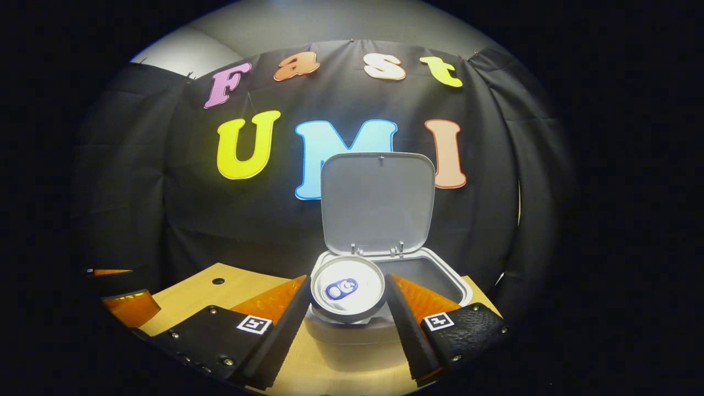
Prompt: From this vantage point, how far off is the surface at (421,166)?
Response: 10.7 inches

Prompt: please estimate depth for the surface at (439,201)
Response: 22.3 inches

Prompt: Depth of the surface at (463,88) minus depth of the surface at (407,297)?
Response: 16.6 inches

